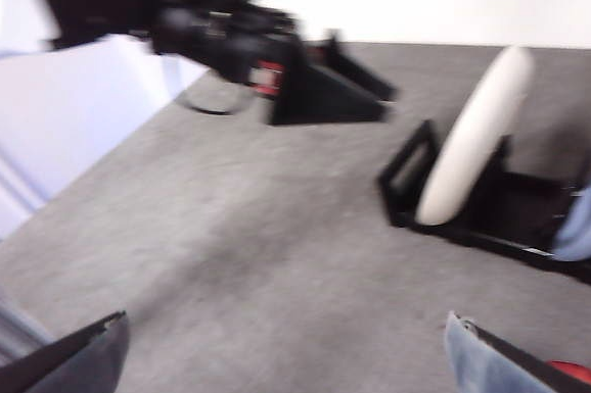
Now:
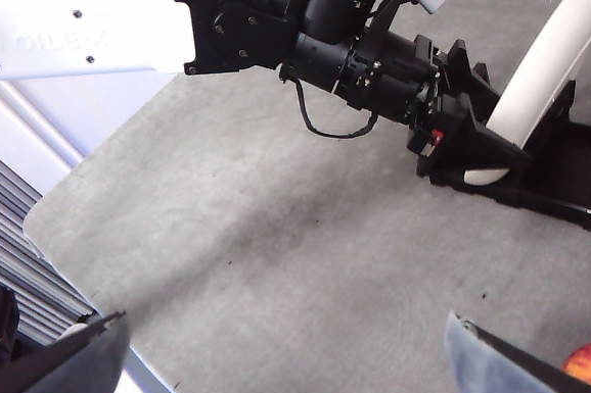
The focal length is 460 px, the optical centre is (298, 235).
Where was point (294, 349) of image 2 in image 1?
[265, 383]
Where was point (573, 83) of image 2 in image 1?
[509, 137]
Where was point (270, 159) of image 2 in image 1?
[238, 202]
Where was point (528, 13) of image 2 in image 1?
[469, 77]
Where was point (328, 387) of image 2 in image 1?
out of view
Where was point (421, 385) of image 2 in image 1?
out of view
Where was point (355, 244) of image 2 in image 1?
[321, 281]
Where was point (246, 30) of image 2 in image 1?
moved
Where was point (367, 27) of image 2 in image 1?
moved
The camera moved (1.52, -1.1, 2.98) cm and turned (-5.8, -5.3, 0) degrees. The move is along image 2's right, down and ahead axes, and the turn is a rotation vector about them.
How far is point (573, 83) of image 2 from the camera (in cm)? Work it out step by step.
In image 1: (509, 137)
Lens distortion: small
With the camera's turn undone = (509, 137) rotated by (5.8, 5.3, 0) degrees = (570, 81)
Parallax in x = 570 − 573 = -3 px, too small to triangulate
Depth ≈ 44.4 cm
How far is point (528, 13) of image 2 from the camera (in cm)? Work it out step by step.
In image 1: (469, 77)
Lens distortion: small
With the camera's turn undone = (469, 77) rotated by (5.8, 5.3, 0) degrees = (528, 15)
Parallax in y = 15 − 13 = 2 px, too small to triangulate
Depth ≈ 64.4 cm
